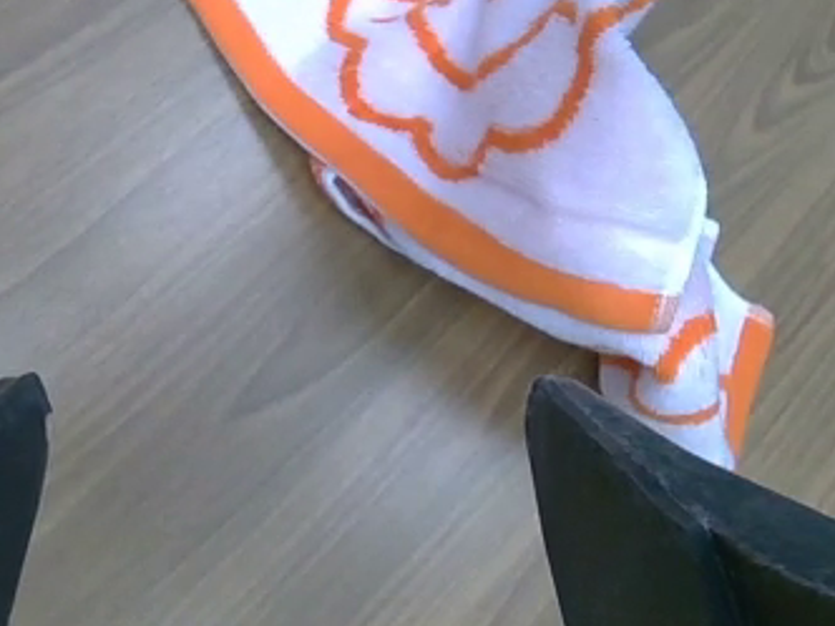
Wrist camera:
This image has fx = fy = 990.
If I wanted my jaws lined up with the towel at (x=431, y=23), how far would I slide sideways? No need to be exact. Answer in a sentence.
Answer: I'd say 0.04 m right.
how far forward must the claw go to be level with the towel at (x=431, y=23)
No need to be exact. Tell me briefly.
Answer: Something like 0.20 m.
